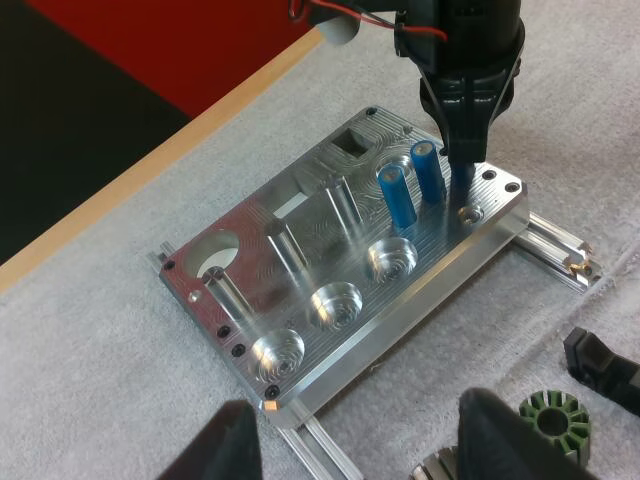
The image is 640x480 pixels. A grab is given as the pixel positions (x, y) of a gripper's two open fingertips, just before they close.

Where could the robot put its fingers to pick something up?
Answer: [[267, 268], [313, 242]]

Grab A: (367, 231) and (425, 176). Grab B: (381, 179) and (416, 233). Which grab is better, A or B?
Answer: B

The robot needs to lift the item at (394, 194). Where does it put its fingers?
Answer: [[375, 188], [425, 222]]

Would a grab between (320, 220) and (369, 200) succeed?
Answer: Yes

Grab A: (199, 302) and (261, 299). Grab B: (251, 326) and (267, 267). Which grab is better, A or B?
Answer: A

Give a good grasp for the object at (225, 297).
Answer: [[223, 322], [237, 277]]

